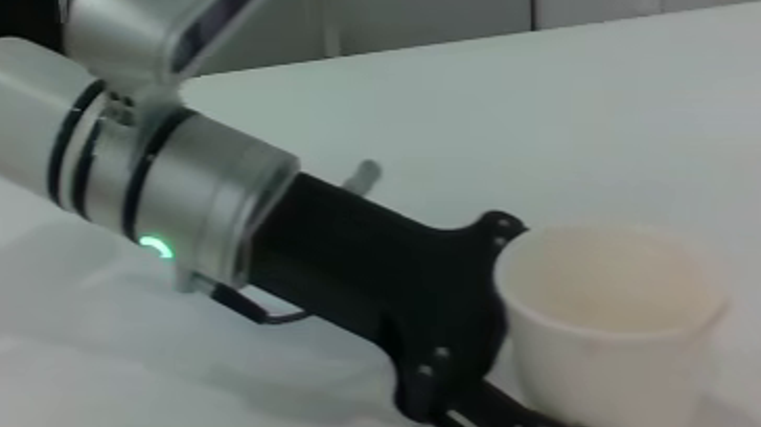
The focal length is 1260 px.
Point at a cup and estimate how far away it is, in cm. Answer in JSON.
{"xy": [617, 310], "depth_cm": 45.0}
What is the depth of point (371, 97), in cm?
77.9
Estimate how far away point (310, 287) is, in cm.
47.5
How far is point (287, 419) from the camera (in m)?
0.53
